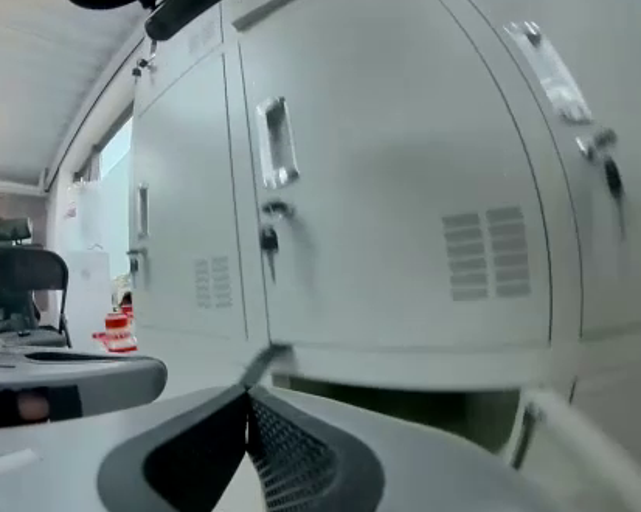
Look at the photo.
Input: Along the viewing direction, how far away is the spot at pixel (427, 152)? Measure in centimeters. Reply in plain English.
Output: Roughly 19.0 cm from the viewpoint.
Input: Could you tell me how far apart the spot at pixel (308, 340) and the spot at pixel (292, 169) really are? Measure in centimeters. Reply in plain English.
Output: That's roughly 17.2 cm.
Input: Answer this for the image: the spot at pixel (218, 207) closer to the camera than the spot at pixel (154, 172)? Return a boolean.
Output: True
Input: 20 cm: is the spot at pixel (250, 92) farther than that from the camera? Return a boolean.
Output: True
